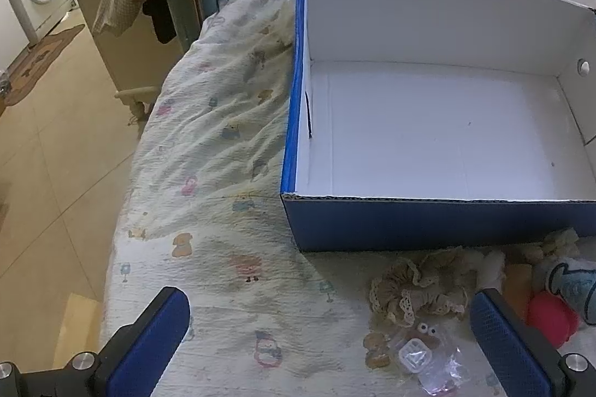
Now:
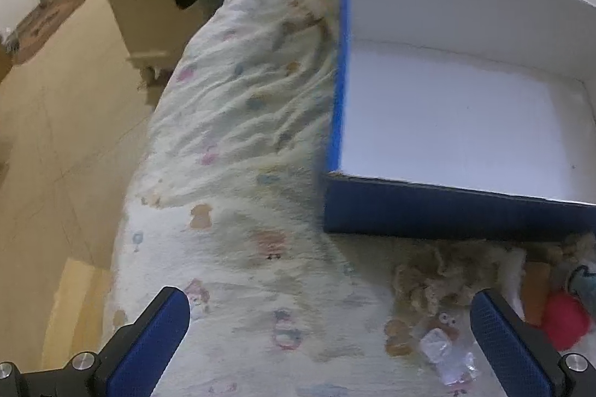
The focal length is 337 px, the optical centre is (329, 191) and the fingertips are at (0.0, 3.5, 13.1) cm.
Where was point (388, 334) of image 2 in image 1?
[368, 347]
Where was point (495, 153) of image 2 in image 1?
[470, 159]
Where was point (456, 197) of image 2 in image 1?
[424, 208]
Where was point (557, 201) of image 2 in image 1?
[529, 202]
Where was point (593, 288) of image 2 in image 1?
[575, 285]
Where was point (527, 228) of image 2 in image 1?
[503, 231]
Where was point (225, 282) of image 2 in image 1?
[207, 306]
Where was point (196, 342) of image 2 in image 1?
[183, 364]
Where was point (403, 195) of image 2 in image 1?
[367, 211]
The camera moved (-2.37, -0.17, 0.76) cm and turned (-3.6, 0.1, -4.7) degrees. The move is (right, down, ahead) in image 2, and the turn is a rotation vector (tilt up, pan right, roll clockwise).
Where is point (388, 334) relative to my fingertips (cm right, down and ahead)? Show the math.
Same point in image 1: (368, 347)
Lens distortion: too large to triangulate
Depth: about 22.1 cm
Right of the camera: about 4.2 cm
Down from the camera: about 10.1 cm
From the fingertips = (right, down, depth) - fingertips = (4.2, 10.1, 22.1) - (0.0, 3.5, 13.1) = (4.2, 6.6, 9.0) cm
Is that point where the fingertips would close? no
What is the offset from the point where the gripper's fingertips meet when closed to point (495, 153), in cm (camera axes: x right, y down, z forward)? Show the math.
Same point in image 1: (470, 159)
Lens distortion: too large to triangulate
Depth: about 29.9 cm
Right of the camera: about 16.2 cm
Down from the camera: about -3.7 cm
From the fingertips = (right, down, depth) - fingertips = (16.2, -3.7, 29.9) - (0.0, 3.5, 13.1) = (16.2, -7.2, 16.8) cm
Is that point where the fingertips would close? no
